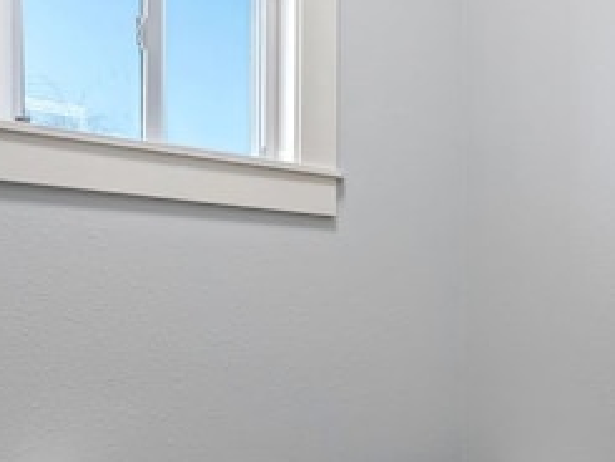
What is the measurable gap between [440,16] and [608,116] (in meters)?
0.64

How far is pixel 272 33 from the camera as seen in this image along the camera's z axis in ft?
5.89

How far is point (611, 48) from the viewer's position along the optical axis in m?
1.39

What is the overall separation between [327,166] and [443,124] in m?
0.37

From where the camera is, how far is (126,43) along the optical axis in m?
1.72

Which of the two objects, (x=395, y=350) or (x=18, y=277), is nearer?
(x=18, y=277)

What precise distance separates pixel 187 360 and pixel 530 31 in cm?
107

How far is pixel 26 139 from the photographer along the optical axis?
1.45 meters

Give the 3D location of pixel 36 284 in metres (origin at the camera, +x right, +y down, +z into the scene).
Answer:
(-0.48, 0.11, 1.43)

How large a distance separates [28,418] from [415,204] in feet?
3.13

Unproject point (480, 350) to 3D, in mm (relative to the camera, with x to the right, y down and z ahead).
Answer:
(442, 302, 1713)

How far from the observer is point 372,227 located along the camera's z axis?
172 centimetres

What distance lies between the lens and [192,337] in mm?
1525

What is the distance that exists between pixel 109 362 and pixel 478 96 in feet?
3.53

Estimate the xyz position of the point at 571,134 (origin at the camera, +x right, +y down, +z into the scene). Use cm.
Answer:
(58, -21, 148)

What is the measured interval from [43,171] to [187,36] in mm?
516

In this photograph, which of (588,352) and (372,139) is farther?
(372,139)

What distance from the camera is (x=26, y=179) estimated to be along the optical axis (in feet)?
4.72

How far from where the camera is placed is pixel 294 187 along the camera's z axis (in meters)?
1.64

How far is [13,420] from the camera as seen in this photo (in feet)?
4.56

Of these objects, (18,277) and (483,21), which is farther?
(483,21)
